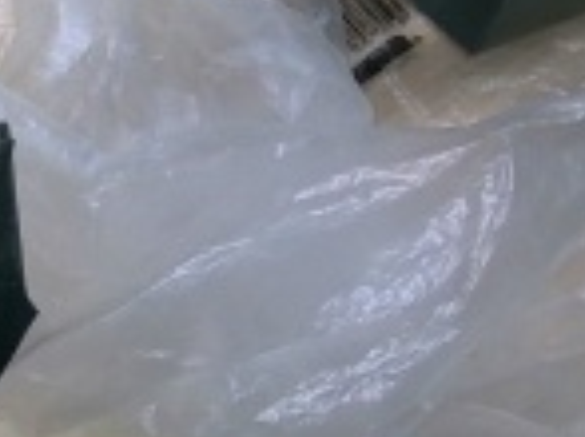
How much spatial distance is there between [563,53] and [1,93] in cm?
11.2

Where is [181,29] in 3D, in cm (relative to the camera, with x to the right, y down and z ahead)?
(-2.2, -3.8, 17.3)

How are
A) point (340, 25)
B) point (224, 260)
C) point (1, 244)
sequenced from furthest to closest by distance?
point (340, 25) → point (224, 260) → point (1, 244)

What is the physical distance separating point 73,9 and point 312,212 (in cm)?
6.8

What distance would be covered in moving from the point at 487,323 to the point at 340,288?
26 millimetres

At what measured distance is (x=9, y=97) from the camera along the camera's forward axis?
167mm

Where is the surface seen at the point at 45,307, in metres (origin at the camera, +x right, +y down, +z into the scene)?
(-0.044, 0.016, 0.154)

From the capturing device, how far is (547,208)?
0.157 metres

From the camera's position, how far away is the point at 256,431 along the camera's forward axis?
0.475ft

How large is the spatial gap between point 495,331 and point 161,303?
0.191 feet

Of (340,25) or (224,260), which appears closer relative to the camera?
(224,260)

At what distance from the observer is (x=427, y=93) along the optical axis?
0.167 metres

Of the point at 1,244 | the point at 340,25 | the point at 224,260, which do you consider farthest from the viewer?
the point at 340,25

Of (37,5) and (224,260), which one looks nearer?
(224,260)

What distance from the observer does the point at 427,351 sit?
0.485 feet

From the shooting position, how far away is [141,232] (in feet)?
0.516

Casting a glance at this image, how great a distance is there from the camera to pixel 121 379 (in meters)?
0.151

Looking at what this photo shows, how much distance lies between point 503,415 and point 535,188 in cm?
4.1

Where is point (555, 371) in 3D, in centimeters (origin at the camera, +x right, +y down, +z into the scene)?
(4.5, 2.6, 14.8)

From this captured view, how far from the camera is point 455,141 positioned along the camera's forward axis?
16.2cm

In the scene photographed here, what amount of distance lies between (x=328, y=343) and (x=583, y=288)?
1.83 inches

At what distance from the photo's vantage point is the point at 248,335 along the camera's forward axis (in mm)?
151
